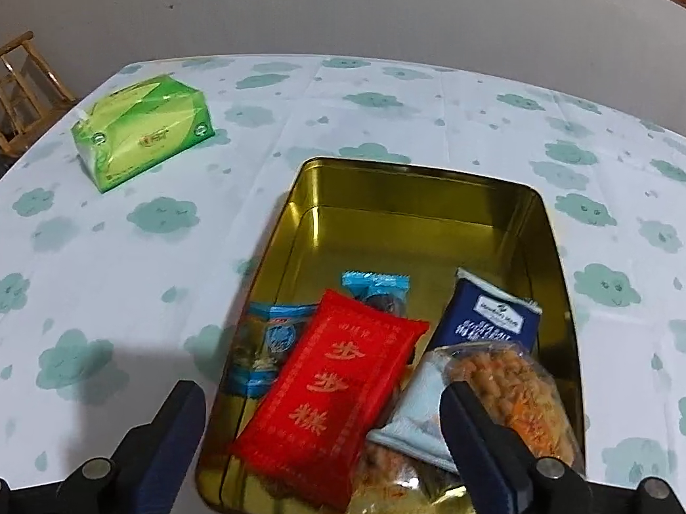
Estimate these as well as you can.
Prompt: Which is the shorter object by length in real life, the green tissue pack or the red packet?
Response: red packet

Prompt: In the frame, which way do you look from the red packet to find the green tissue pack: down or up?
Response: up

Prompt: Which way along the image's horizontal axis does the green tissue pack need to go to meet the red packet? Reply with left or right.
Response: right

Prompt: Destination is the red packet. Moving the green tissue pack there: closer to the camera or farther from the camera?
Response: closer

